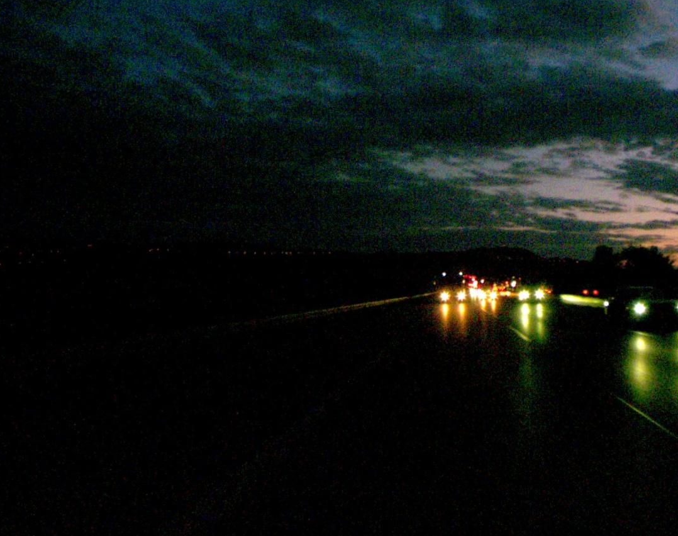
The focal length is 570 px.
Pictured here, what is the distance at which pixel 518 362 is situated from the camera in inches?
467

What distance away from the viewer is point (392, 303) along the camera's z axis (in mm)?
51874

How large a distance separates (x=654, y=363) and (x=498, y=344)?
528 cm

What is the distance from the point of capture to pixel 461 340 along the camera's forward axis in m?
17.6

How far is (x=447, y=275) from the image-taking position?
63721mm

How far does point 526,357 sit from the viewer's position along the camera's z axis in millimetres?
12638

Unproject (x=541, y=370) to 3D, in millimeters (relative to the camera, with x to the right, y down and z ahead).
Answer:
(3954, 2002, 10544)

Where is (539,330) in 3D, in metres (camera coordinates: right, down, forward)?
(7.31, 2.29, 19.73)

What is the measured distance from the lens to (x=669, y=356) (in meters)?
11.6

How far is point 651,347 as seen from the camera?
1311 cm

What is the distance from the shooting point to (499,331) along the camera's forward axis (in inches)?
782

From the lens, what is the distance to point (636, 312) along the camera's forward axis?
20.6 meters

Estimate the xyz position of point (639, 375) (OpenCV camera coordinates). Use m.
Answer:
(5.40, 1.93, 9.36)
